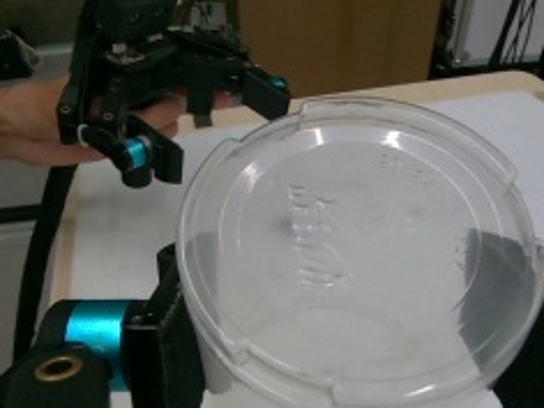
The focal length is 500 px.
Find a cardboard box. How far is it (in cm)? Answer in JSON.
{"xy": [337, 26], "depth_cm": 178.2}
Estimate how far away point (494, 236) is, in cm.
8.7
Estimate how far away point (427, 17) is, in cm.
181.0
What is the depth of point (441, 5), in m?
1.875
